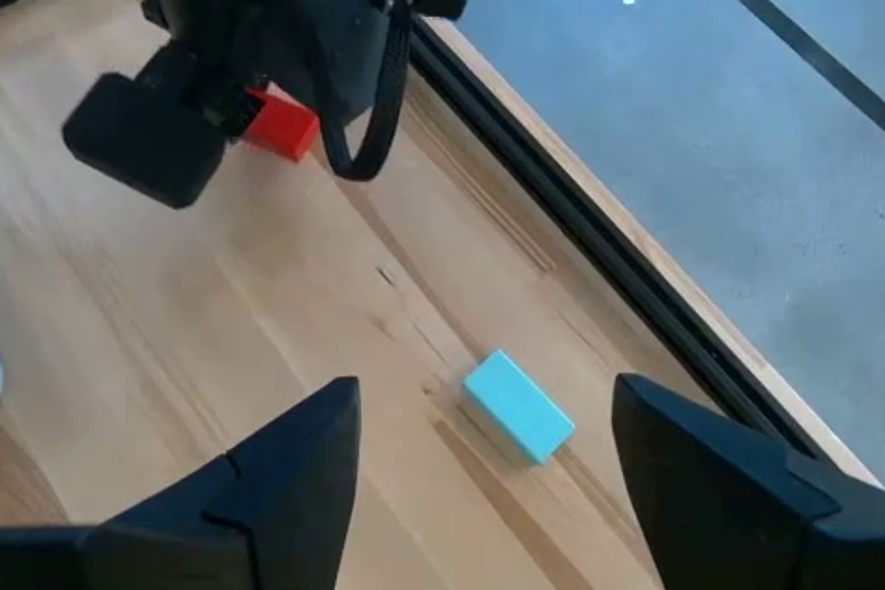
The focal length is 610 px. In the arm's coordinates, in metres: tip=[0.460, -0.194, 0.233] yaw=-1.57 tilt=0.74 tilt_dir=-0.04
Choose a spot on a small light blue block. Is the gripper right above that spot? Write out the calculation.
Small light blue block: at (502, 386)
Spot straight below the gripper: (439, 490)
Offset right in the picture ≈ 0.034 m
Offset up in the picture ≈ 0.054 m
Picture right, in the arm's axes = (cos(yaw), sin(yaw)) = (cos(-1.57), sin(-1.57)) = (0.001, -1.000)
Picture up, in the arm's axes = (-sin(yaw), cos(yaw)) = (1.000, 0.001)
Move = offset right × picture right + offset up × picture up = 0.034 × (0.001, -1.000) + 0.054 × (1.000, 0.001) = (0.054, -0.034) m
New position = tip + move = (0.460, -0.194) + (0.054, -0.034) = (0.514, -0.228) m
Length of the move = √(0.054² + (-0.034)²) = 0.064 m
Lined up (within 0.02 m)? 0.064 ≥ 0.02, so no
